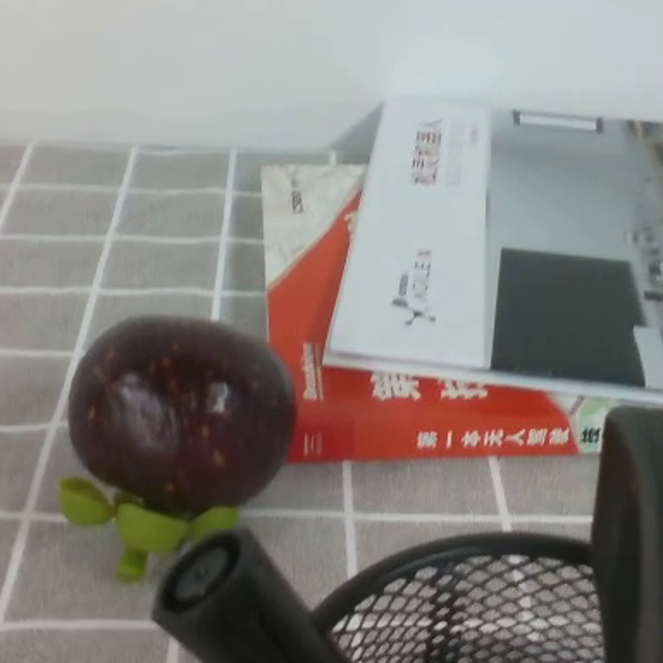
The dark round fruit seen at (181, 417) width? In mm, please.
62 millimetres
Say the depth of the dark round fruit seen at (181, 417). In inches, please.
12 inches
